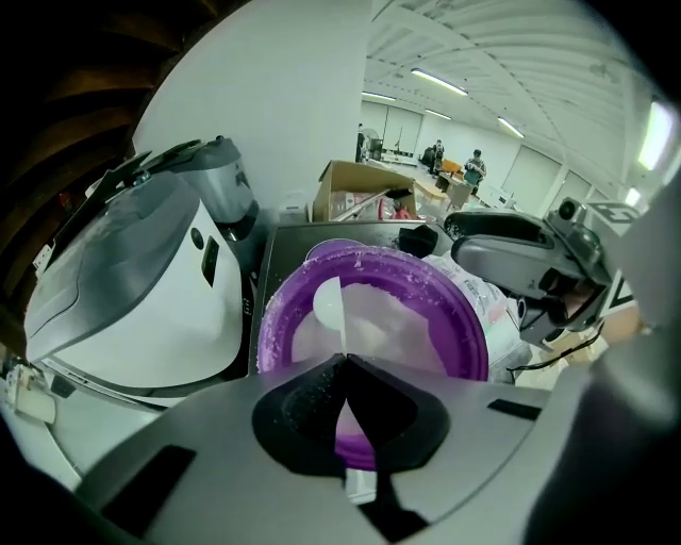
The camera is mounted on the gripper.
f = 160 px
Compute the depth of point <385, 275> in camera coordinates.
I'd say 17.5 cm.
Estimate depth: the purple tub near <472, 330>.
11.0 cm from the camera.
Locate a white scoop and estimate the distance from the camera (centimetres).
<330, 307>, 12.7 cm
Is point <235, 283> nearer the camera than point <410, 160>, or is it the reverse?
It looks like point <235, 283> is nearer.
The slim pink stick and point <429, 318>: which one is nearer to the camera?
I can't answer that: there isn't a slim pink stick in the photo.
